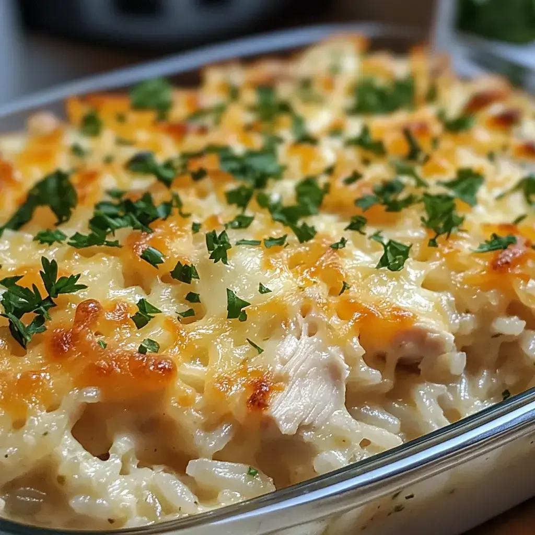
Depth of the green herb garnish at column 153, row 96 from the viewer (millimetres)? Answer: That's 418mm.
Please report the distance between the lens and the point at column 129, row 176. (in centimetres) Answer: About 35.6cm from the camera.
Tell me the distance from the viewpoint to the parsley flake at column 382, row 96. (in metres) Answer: 0.413m or so.
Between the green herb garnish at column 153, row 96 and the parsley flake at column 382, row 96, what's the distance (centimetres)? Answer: About 8.9cm apart.
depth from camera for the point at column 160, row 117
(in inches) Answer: The camera is 16.0in from the point at column 160, row 117.
